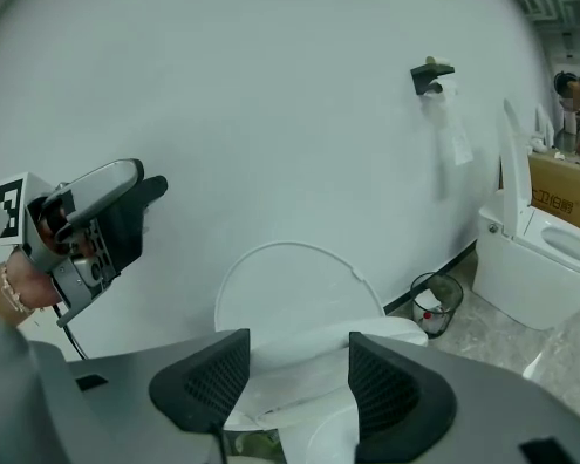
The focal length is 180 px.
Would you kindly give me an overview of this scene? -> A gripper with black fingertips is in front of a white container with a raised round lid, next to a plain pale wall. A second gripper device is held in a hand on the left. On the right are a white toilet, a small dark bin on the floor, a wall-mounted paper holder and a cardboard box.
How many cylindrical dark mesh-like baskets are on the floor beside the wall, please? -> Just one.
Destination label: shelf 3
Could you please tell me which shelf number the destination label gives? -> Shelf 3.
Depth of the point seen at x=437, y=299 from the viewer? -> 74.2 cm
Can you estimate how far the point at x=361, y=314 is from the point seen at x=437, y=299? -> 80.5 cm
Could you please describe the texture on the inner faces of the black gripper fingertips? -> They have a ridged, grid-like texture.
